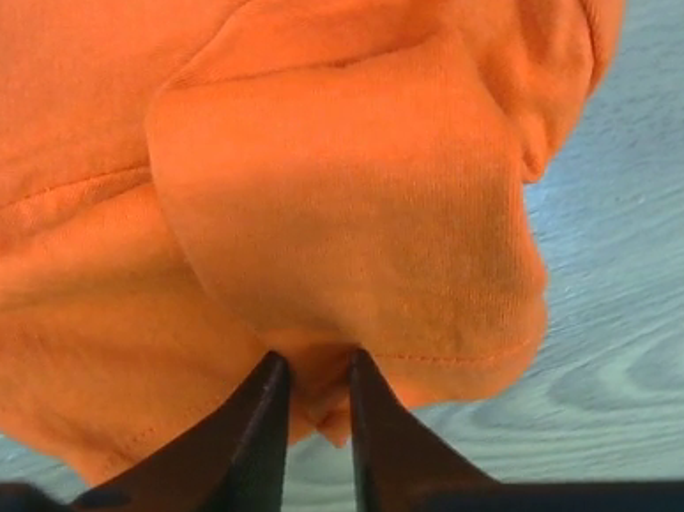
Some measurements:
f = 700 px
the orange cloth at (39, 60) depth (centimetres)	12.3
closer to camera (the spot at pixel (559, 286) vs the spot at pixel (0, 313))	spot at pixel (0, 313)
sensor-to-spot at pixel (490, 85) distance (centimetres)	12.7
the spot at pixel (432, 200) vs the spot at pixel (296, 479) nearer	spot at pixel (432, 200)
